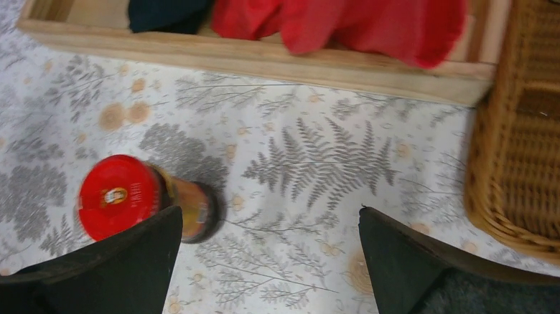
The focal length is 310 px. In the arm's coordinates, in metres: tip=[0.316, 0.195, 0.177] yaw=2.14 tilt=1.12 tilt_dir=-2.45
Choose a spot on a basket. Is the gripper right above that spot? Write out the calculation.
Basket: pixel (518, 175)
Where the gripper would land: (315, 230)
Gap right in the picture ≈ 0.180 m
Gap up in the picture ≈ 0.044 m
Picture right, in the arm's axes = (cos(yaw), sin(yaw)) = (cos(2.14), sin(2.14)) = (-0.539, 0.842)
Picture up, in the arm's axes = (-sin(yaw), cos(yaw)) = (-0.842, -0.539)
Move = gap right × picture right + gap up × picture up = 0.180 × (-0.539, 0.842) + 0.044 × (-0.842, -0.539) = (-0.134, 0.128) m
Goal = tip + move = (0.316, 0.195) + (-0.134, 0.128) = (0.182, 0.323) m
Length of the move = √((-0.134)² + 0.128²) = 0.185 m
Lined up (within 0.02 m)? 0.185 ≥ 0.02, so no
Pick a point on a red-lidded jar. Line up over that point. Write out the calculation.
Red-lidded jar: pixel (128, 189)
Where the gripper would land: (315, 230)
Gap right in the picture ≈ -0.113 m
Gap up in the picture ≈ 0.022 m
Picture right, in the arm's axes = (cos(yaw), sin(yaw)) = (cos(2.14), sin(2.14)) = (-0.539, 0.842)
Picture up, in the arm's axes = (-sin(yaw), cos(yaw)) = (-0.842, -0.539)
Move = gap right × picture right + gap up × picture up = -0.113 × (-0.539, 0.842) + 0.022 × (-0.842, -0.539) = (0.042, -0.107) m
Goal = tip + move = (0.316, 0.195) + (0.042, -0.107) = (0.358, 0.088) m
Length of the move = √(0.042² + (-0.107)²) = 0.115 m
Lined up before the move (within 0.02 m)? 0.115 ≥ 0.02, so no
